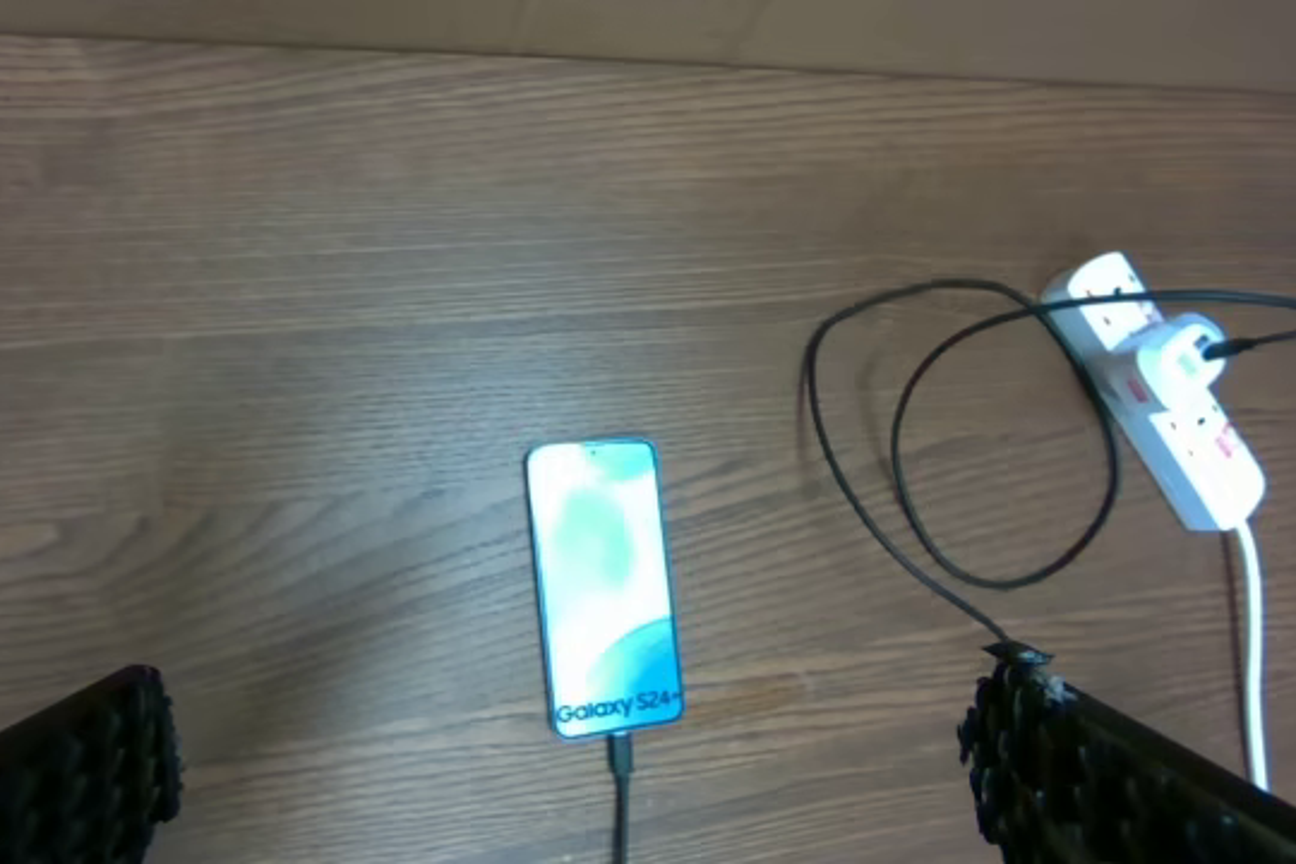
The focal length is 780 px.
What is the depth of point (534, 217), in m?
0.459
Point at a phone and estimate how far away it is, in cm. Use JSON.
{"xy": [591, 478], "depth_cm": 43.6}
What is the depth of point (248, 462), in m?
0.401
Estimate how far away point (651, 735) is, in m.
0.434
